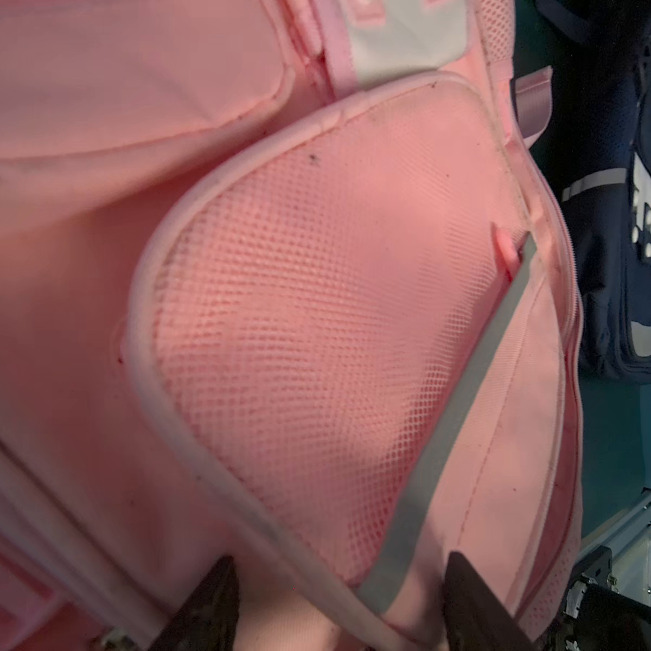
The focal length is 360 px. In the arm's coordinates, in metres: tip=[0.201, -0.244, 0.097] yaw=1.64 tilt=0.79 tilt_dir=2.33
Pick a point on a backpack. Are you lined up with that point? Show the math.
Backpack: at (204, 319)
Spot straight below the gripper: (343, 541)
Error right in the image ≈ -0.034 m
Error up in the image ≈ 0.054 m
Image right, in the arm's axes = (cos(yaw), sin(yaw)) = (cos(1.64), sin(1.64)) = (-0.069, 0.998)
Image up, in the arm's axes = (-sin(yaw), cos(yaw)) = (-0.998, -0.069)
Move = error right × image right + error up × image up = -0.034 × (-0.069, 0.998) + 0.054 × (-0.998, -0.069) = (-0.052, -0.038) m
Target = tip + move = (0.201, -0.244) + (-0.052, -0.038) = (0.149, -0.282) m
Distance to move = √((-0.052)² + (-0.038)²) = 0.064 m
Lined up (within 0.02 m)? 0.064 ≥ 0.02, so no
